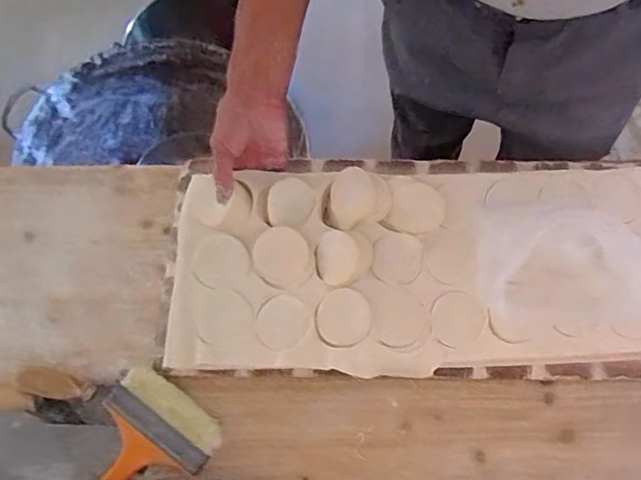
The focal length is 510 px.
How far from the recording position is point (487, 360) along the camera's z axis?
561 millimetres

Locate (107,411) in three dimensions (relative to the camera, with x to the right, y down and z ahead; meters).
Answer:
(-0.242, 0.203, 0.648)

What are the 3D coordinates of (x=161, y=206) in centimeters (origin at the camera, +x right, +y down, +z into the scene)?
(-20.6, -4.3, 74.3)

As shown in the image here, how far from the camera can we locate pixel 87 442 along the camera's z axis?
25.19 inches

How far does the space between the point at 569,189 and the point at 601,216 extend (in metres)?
0.056

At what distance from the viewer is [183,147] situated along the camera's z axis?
125.2 centimetres

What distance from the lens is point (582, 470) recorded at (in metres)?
0.534

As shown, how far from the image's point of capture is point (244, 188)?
64.3 centimetres

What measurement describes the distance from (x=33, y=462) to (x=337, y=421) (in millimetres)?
343

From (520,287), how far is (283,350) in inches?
11.11

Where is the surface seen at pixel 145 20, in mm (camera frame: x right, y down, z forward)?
(-430, -559, 1448)

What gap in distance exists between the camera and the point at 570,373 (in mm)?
560

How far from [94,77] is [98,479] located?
2.758 feet

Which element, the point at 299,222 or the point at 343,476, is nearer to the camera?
the point at 343,476

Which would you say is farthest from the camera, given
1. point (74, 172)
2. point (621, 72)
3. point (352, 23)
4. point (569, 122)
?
point (352, 23)

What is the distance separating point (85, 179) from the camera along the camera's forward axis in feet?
2.605

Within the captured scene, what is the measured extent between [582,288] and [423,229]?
0.656ft

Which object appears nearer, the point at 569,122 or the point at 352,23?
the point at 569,122

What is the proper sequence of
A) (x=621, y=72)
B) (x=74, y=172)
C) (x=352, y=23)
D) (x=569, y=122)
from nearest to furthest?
(x=621, y=72), (x=569, y=122), (x=74, y=172), (x=352, y=23)

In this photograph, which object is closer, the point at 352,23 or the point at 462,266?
the point at 462,266

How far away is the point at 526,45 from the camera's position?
22.21 inches

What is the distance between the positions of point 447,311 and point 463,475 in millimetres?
187

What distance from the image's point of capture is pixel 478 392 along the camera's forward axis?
1.904 ft
